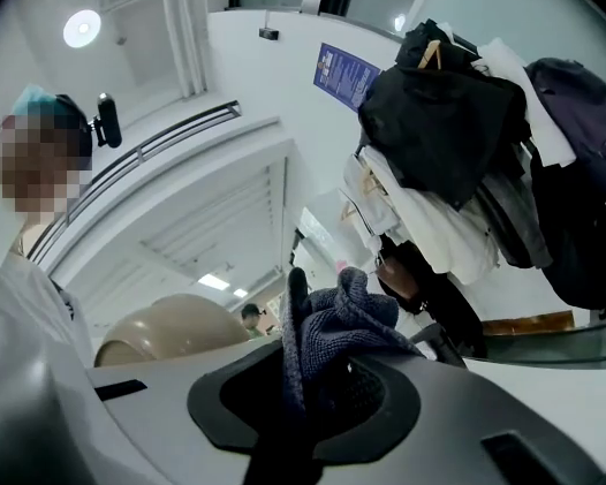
[request] Pick the farther one: point <150, 206> or point <393, 131>.
[reply] point <150, 206>
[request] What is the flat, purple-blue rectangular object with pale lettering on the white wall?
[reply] A sign or poster
[request] is point <325, 243> closer than 66 cm to the camera
[reply] no
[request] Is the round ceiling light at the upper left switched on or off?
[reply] The round ceiling light is switched on.
[request] closer to camera: point <211, 191> or the cloth @ <334, 324>?
[reply] the cloth @ <334, 324>
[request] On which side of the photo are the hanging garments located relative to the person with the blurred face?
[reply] To the right of the person
[request] Based on this photo, what's the distance between point <211, 191> and the cloth @ <334, 324>? A rough figure will do.
[reply] 182 cm
